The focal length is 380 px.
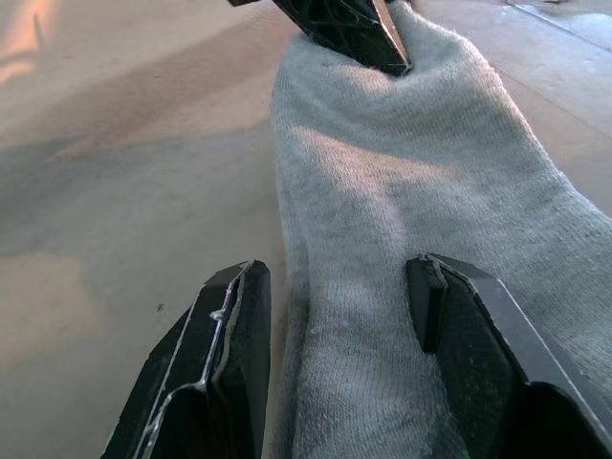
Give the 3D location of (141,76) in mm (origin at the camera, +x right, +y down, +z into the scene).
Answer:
(-98, -90, 220)

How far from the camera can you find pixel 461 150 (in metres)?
0.11

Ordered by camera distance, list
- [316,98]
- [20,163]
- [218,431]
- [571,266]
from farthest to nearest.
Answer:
1. [20,163]
2. [316,98]
3. [571,266]
4. [218,431]

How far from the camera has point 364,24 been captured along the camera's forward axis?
0.14m

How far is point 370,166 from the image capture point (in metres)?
0.12

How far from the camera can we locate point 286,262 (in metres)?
0.11

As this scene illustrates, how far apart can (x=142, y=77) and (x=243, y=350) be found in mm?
207

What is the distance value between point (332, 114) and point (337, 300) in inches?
2.62

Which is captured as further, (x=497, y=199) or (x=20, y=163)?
(x=20, y=163)

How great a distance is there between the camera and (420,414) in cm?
8.0

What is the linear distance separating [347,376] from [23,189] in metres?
0.17

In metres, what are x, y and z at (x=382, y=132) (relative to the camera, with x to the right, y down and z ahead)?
(0.024, -0.031, 0.121)

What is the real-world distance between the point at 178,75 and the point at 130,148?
0.204ft

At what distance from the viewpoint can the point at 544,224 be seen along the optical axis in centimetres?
9.6

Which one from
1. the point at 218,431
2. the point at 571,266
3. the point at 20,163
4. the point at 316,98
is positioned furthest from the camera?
the point at 20,163

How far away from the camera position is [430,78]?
0.394 ft

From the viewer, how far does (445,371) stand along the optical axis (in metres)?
0.08

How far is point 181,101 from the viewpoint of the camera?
0.642ft

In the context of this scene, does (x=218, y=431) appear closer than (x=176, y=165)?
Yes

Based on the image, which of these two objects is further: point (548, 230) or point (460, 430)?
point (548, 230)

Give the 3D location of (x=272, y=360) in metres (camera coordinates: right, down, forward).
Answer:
(-0.009, 0.034, 0.097)

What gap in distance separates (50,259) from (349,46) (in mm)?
138

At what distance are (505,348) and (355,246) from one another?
0.157 feet
